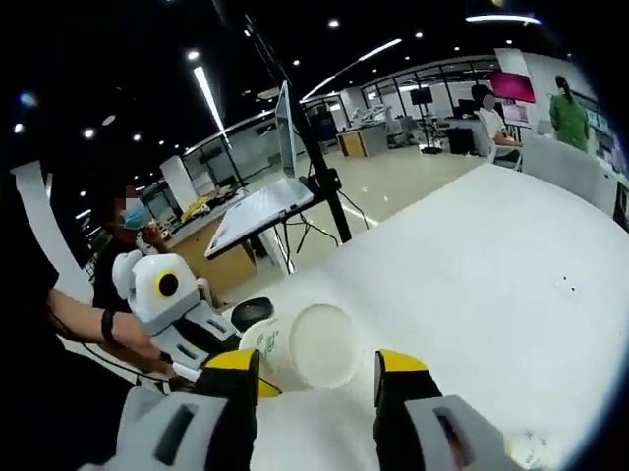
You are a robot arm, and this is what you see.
> Work out how far the spot at pixel (200,188) is from the camera's viewpoint. Use meters. Round it.
4.9 m
> What's the z-distance of the tripod stand near (340,214) from the camera? Use meters. Round it.
0.6 m
> Say which is more distant from the camera: the spot at pixel (261,424) or the spot at pixel (454,158).
the spot at pixel (454,158)
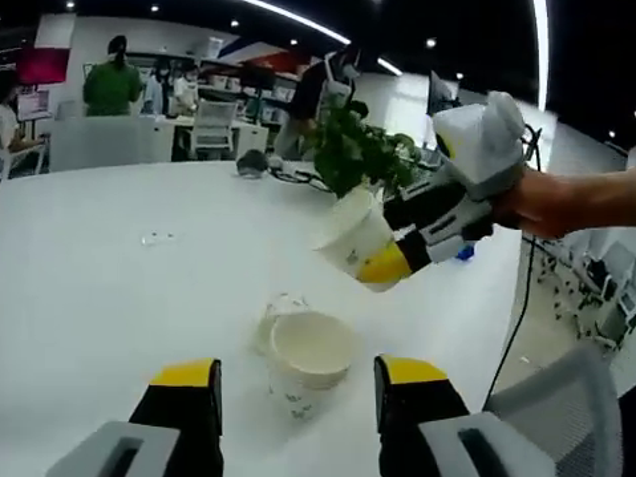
> Work out how far the white counter near (102,283) is from the camera's viewpoint. Use meters. Round it.
0.3 m
> What's the z-distance of the spot at pixel (152,199) from the camera? Use meters. Round it.
0.6 m
> Say which is more distant from the camera: the spot at pixel (179,122) or the spot at pixel (287,421).
the spot at pixel (179,122)
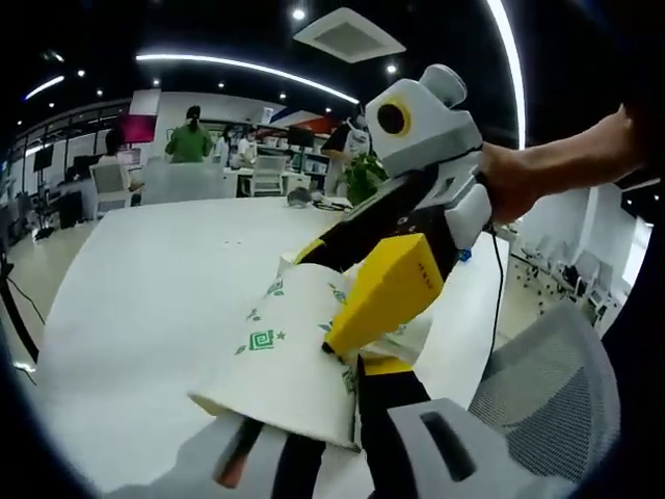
> Work out how far the white tabletop near (157,270) is from the camera's viewpoint. Use meters. Round it.
0.3 m
> What's the z-distance of the spot at pixel (327,61) from the camera? Use meters. Round it.
2.7 m
> Say which is more distant from the camera: the spot at pixel (190,219) or the spot at pixel (369,126).
the spot at pixel (190,219)
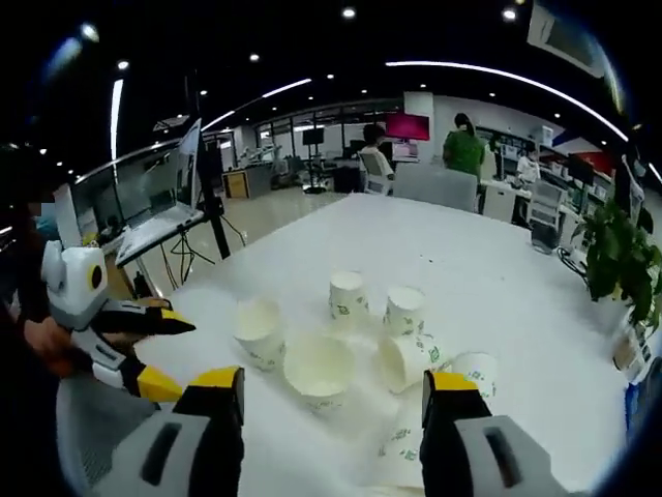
> Work out how far the spot at pixel (331,410) is from the camera's viewpoint. Use meters. Round it.
0.2 m
> What's the z-distance of the stand near (157,230) from the camera? Use meters. Round it.
0.4 m
> Say which is more distant from the camera: the spot at pixel (271,344) or the upright cup near (319,372).
the spot at pixel (271,344)
